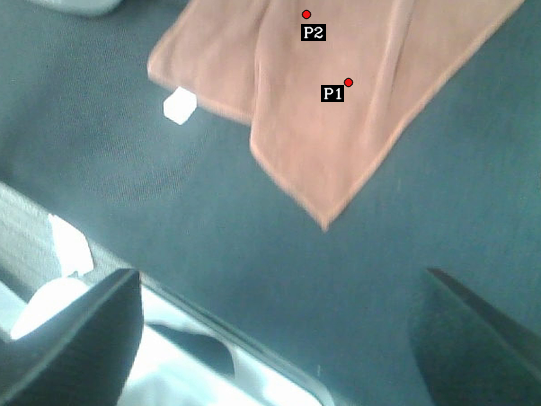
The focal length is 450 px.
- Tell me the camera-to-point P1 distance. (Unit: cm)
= 45.1
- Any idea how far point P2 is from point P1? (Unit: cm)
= 8.7
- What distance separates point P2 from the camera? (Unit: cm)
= 46.6
